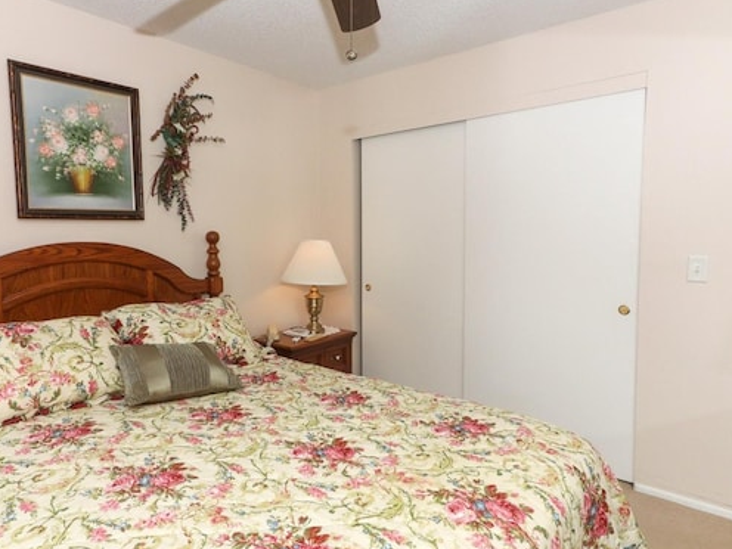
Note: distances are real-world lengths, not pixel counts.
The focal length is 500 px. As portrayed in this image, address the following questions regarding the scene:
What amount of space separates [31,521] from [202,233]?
6.57ft

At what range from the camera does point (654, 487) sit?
98.0 inches

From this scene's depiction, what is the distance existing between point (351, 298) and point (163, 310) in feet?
5.09

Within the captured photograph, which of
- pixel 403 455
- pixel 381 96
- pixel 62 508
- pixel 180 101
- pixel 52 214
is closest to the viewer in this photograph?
pixel 62 508

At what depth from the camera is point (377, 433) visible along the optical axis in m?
1.59

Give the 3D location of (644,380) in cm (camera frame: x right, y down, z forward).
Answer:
(133, 51, 247)

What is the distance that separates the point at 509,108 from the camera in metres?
2.76

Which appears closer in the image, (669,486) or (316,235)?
(669,486)

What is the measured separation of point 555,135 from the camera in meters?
2.65

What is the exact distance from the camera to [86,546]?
3.24 feet

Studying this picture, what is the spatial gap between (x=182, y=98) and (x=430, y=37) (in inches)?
54.4

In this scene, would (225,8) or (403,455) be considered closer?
(403,455)

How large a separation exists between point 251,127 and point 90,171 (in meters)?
1.08

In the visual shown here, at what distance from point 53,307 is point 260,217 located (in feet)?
4.49

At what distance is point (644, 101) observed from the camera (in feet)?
7.86

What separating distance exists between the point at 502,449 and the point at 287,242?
2.30 metres

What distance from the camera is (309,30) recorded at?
256 cm

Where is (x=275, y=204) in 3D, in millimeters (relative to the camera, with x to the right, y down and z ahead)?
(-611, -469, 3333)

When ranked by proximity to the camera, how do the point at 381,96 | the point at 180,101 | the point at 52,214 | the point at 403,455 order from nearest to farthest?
1. the point at 403,455
2. the point at 52,214
3. the point at 180,101
4. the point at 381,96

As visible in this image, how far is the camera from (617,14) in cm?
243

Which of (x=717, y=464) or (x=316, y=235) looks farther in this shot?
(x=316, y=235)

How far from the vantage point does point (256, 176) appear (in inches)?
126

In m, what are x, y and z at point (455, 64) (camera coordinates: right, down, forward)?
(0.52, -1.23, 2.94)
